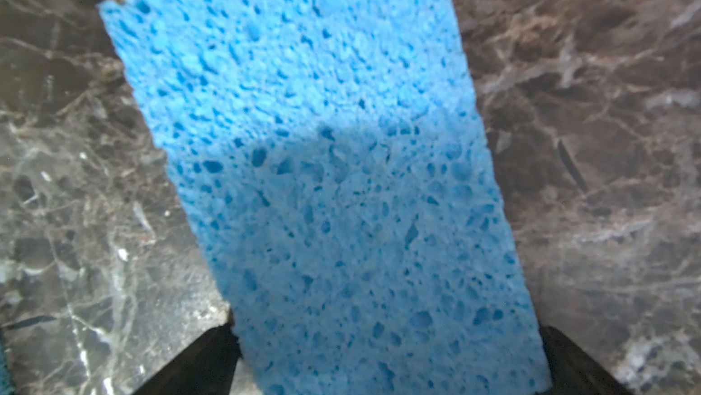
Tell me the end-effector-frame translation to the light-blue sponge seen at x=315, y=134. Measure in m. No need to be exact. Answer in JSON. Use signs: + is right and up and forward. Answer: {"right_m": -0.02, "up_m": 0.06, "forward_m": 0.01}
